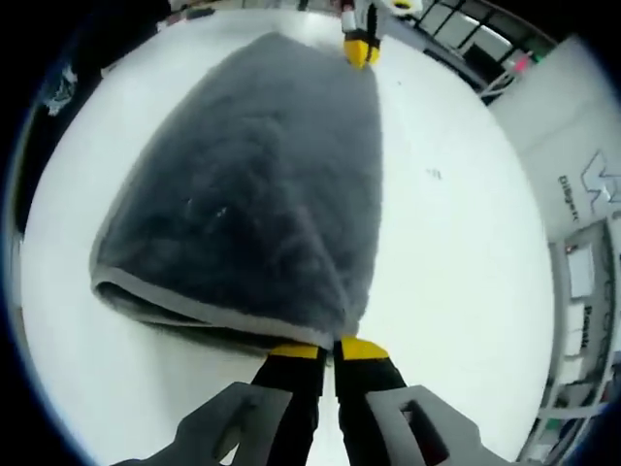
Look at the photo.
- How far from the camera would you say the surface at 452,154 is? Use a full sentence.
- From where the picture was taken, the surface at 452,154 is about 9.5 inches away.
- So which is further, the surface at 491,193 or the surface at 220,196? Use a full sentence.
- Of the surface at 491,193 and the surface at 220,196, the more distant from the viewpoint is the surface at 491,193.
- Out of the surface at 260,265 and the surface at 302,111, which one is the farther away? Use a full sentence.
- Of the surface at 260,265 and the surface at 302,111, the one sitting further away is the surface at 302,111.
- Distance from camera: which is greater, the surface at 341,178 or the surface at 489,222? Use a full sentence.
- Between the surface at 489,222 and the surface at 341,178, the one that lies farther from the camera is the surface at 489,222.
